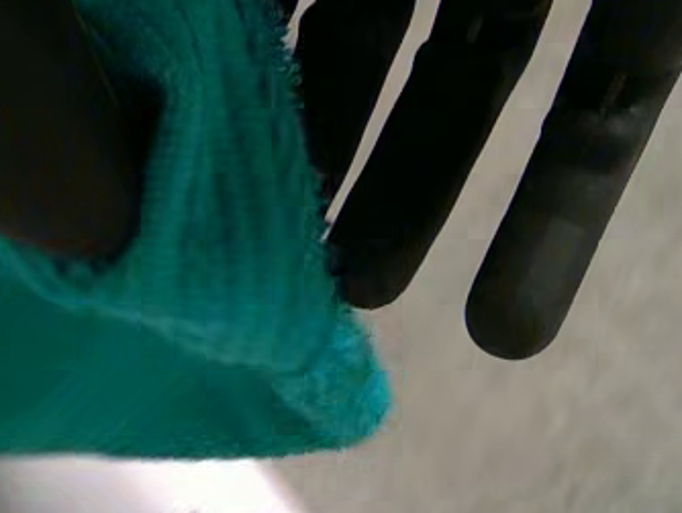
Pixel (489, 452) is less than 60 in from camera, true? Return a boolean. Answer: True
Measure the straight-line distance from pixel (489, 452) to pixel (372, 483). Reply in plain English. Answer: Estimated: 4.3 in.
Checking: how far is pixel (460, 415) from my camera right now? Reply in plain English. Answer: Its depth is about 25.3 in.
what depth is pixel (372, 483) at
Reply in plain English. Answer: About 27.0 in.
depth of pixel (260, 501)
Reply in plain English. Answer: 26.2 in.
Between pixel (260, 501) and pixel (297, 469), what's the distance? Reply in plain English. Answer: About 2.3 in apart.
